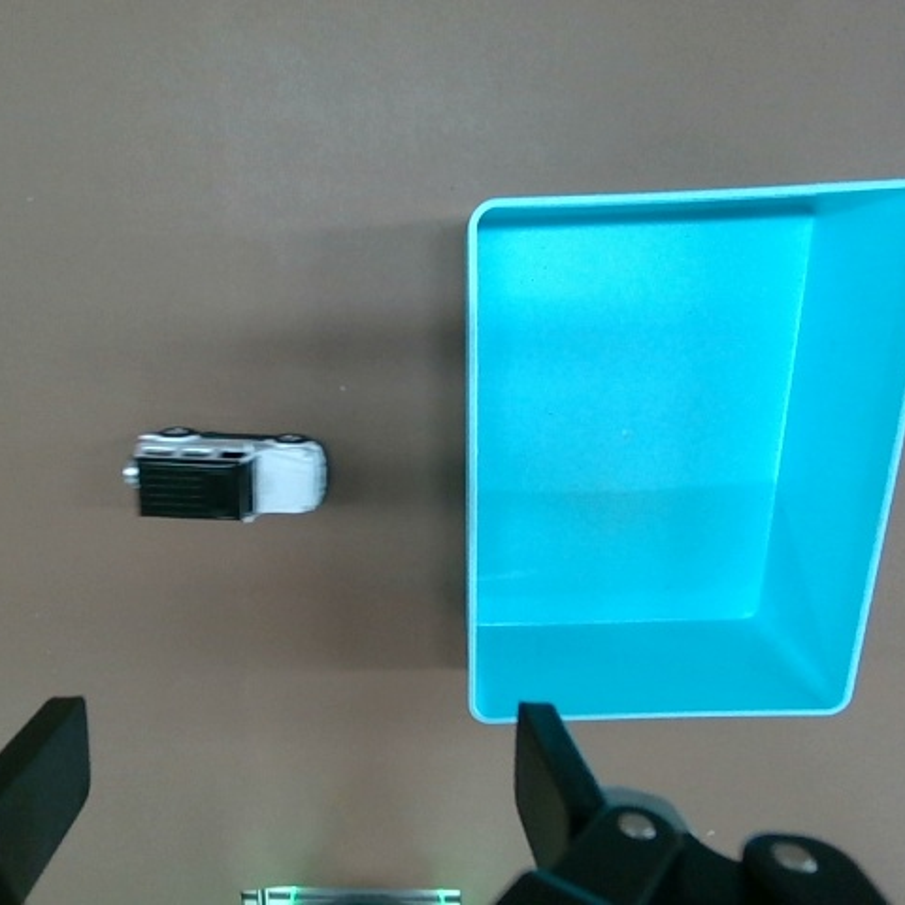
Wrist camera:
Q: Should the end effector go left or right so it's aligned with the bin at pixel [853, 436]?
A: right
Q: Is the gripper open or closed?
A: The gripper is open.
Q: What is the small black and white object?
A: A toy vehicle
Q: How far off is the bin at pixel [853, 436] from whoever took this picture?
A: 17.1 inches
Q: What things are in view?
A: A blue bin, a small black and white toy vehicle, black gripper fingers and part of a green-lit object at the bottom edge are in view.
Q: Using the camera on the wrist, should the hand be nudged up or down to point right at the bin at pixel [853, 436]?
A: up
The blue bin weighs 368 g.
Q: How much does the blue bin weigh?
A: 368 g
